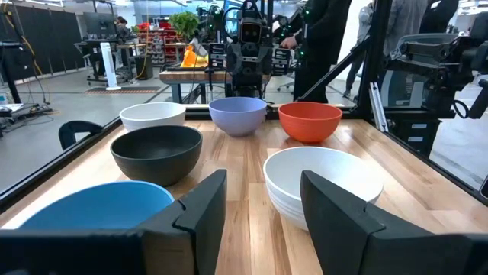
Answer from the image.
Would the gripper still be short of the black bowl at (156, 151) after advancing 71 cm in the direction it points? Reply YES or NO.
NO
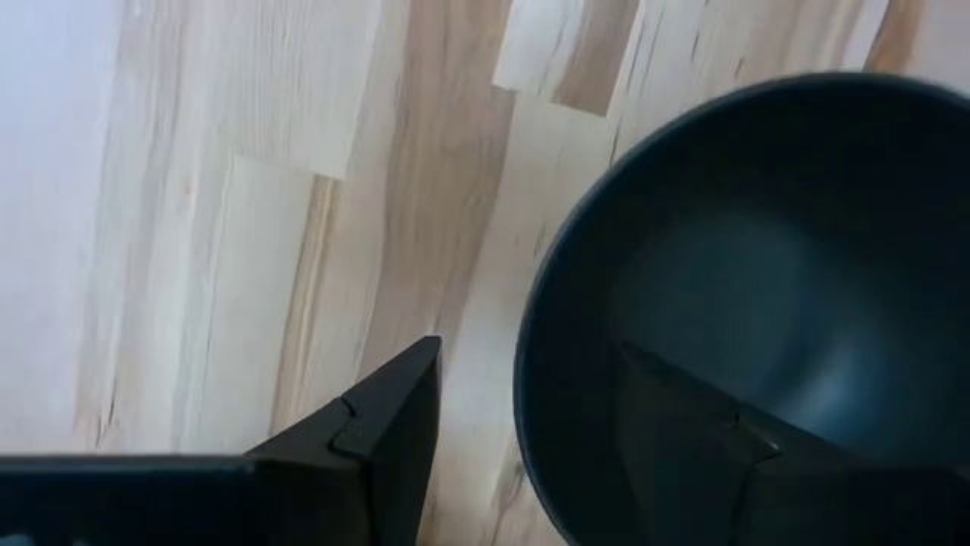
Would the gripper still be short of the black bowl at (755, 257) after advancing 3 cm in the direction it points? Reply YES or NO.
YES
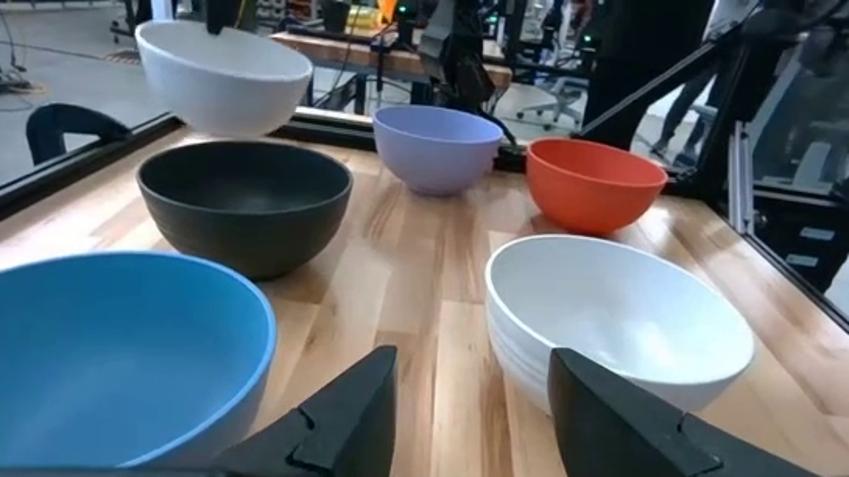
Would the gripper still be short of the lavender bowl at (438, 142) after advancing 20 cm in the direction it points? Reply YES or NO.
YES
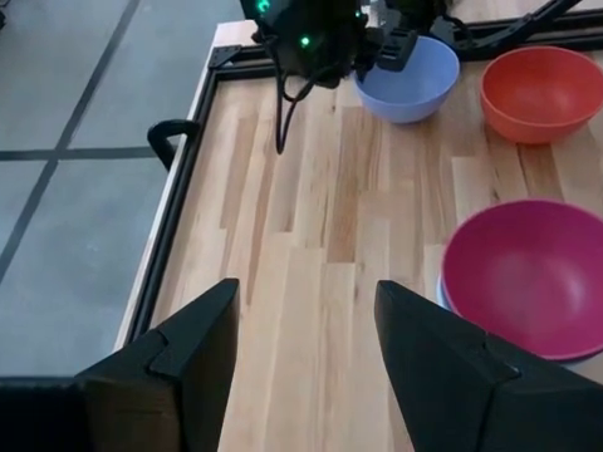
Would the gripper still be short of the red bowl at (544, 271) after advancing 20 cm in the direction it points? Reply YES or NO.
YES
